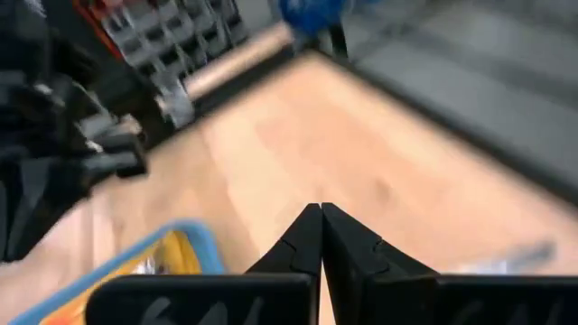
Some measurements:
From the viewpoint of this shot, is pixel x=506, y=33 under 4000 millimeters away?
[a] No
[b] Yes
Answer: b
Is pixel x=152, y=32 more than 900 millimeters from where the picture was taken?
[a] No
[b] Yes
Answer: b
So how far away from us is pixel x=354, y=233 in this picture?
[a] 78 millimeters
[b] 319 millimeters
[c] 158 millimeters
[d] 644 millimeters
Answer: a
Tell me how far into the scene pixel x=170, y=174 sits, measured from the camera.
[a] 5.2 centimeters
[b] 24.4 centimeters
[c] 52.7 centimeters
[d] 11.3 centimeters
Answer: c
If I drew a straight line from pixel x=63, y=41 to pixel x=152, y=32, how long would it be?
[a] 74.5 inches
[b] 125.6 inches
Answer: a
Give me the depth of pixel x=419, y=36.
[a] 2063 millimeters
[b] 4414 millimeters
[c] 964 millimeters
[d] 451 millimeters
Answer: a
